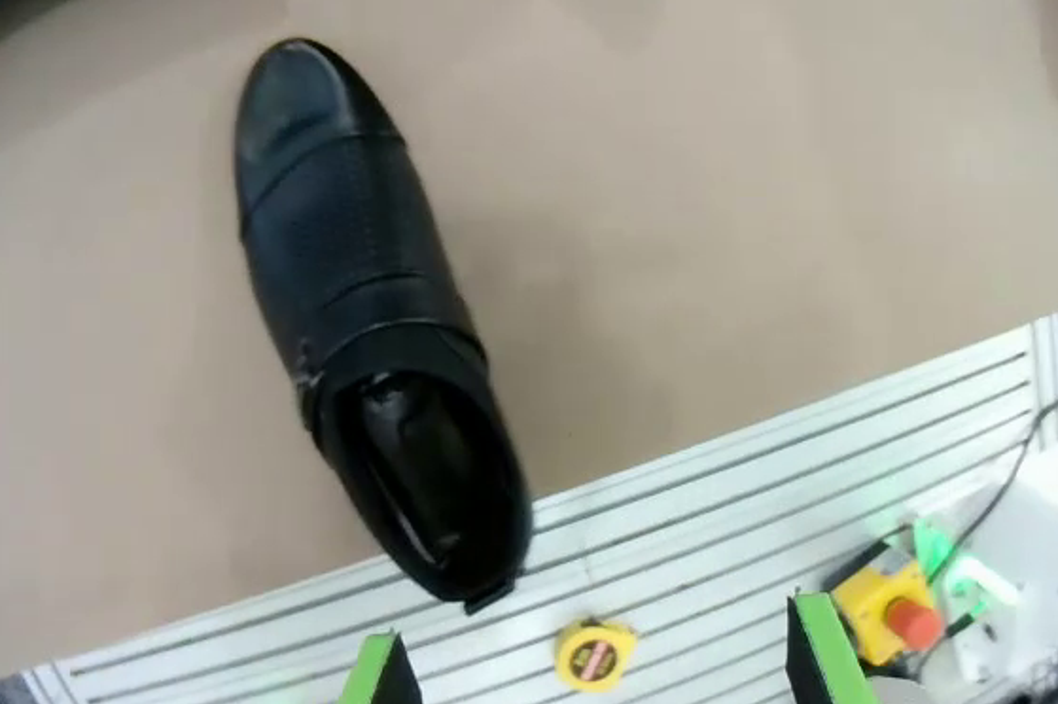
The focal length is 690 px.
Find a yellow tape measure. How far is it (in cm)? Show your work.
Pixel: (589, 653)
Endpoints: (555, 654), (631, 654)
Size in pixels = 631 - 555 = 76 px
Actual size ≈ 6.1 cm
Depth = focal length × actual size / size in pixels = 690 × 6.1 / 76 = 55.4 cm
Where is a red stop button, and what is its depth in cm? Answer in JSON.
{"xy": [894, 614], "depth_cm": 52.5}
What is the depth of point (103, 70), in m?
0.259
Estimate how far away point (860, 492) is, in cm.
57.4
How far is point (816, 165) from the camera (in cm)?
35.7
